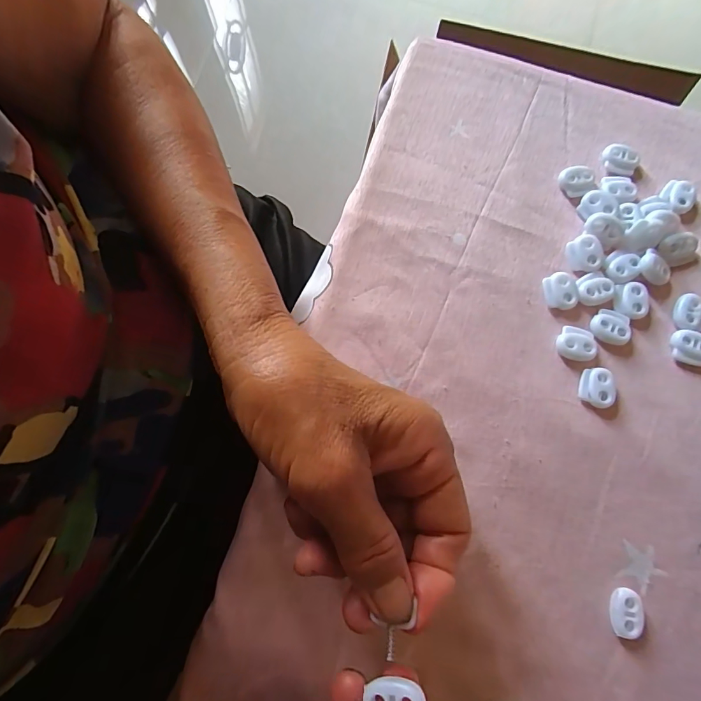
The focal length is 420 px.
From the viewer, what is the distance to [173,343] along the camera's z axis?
0.726 ft

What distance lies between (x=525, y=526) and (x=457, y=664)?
74 mm

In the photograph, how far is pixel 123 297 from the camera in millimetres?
204

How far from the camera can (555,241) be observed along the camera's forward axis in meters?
0.26

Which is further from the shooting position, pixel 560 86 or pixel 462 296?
pixel 560 86

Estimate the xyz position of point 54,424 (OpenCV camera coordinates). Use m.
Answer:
(-0.109, 0.027, 0.155)

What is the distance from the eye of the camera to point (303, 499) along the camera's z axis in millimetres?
152

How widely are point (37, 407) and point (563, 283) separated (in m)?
0.26

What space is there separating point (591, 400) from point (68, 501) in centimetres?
25.9

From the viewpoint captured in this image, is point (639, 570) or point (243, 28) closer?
point (639, 570)

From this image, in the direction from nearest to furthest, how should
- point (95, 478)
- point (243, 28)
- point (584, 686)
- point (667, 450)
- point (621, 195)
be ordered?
point (95, 478), point (584, 686), point (667, 450), point (621, 195), point (243, 28)

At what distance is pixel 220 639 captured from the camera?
20.6 cm

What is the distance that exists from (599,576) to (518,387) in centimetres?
10.3

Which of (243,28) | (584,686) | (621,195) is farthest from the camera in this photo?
(243,28)

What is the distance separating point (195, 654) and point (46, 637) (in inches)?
2.89

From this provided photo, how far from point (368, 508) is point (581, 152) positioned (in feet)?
0.86

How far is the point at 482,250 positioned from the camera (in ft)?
0.83

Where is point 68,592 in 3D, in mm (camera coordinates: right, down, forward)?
(-126, 108, 188)

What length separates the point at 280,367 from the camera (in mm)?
155

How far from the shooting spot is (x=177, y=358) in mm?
222

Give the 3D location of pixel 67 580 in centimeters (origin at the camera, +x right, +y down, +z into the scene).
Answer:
(-12.3, 10.0, 18.4)

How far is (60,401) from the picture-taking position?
155 millimetres

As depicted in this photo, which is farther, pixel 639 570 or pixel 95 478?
pixel 639 570
